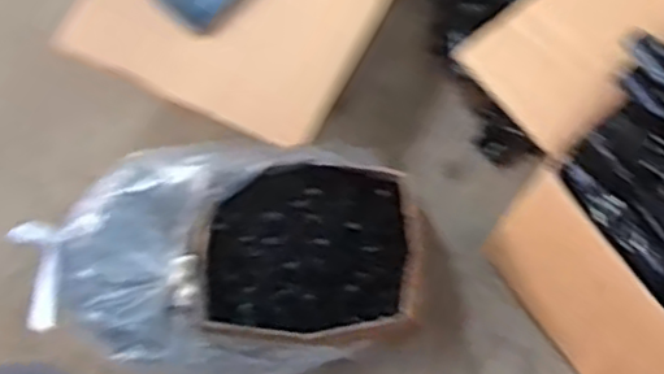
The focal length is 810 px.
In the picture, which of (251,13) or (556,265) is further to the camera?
(251,13)

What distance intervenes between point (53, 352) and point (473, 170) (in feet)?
1.436

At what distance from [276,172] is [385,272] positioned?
0.139 metres

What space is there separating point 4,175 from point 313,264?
14.34 inches

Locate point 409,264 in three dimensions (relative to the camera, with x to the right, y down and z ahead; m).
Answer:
(0.071, 0.069, 0.729)

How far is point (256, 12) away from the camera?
801 millimetres

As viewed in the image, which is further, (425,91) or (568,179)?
(425,91)

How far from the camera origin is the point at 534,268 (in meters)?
0.713

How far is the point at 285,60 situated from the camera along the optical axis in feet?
2.565

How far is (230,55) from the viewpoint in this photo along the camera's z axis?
2.599ft

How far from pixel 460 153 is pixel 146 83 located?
0.311 meters

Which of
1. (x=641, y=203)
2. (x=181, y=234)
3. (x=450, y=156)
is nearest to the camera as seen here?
(x=641, y=203)

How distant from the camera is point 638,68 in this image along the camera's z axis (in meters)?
0.657

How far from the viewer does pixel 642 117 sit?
2.132ft

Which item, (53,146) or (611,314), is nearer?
(611,314)

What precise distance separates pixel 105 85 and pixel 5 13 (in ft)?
0.737

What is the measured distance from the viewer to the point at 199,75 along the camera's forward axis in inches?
30.94

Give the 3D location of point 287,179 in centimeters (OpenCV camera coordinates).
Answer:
(-3.8, -0.8, 78.1)

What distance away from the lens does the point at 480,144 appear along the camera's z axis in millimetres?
831

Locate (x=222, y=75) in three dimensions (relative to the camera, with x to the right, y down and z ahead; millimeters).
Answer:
(-98, -105, 784)

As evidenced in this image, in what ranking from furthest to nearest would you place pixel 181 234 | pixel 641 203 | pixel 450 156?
1. pixel 450 156
2. pixel 181 234
3. pixel 641 203

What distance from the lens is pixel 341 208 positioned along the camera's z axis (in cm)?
77.0

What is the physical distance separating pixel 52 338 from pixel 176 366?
17.3 centimetres
